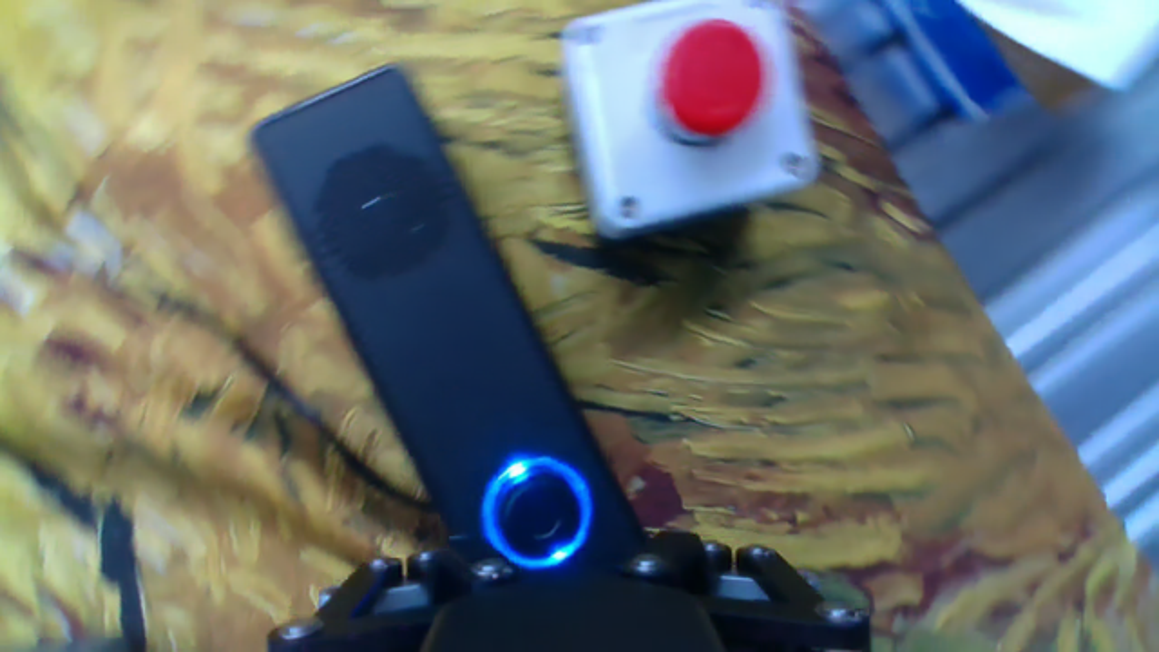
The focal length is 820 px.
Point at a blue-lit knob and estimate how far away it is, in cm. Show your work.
Pixel: (536, 498)
Edge pixels: (482, 512), (591, 512)
Span in pixels = 591 − 482 = 109 px
Real span ≈ 3.6 cm
Distance = focal length × real span / span in pixels = 820 × 3.6 / 109 = 27.1 cm
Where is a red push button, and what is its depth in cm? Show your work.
Pixel: (714, 66)
Edge pixels: (664, 75), (763, 82)
Span in pixels = √((763 − 664)² + (82 − 75)²) = 99 px
Real span ≈ 3.0 cm
Distance = focal length × real span / span in pixels = 820 × 3.0 / 99 = 24.8 cm
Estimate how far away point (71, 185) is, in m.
0.312
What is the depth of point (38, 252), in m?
0.310
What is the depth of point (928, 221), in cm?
34.6
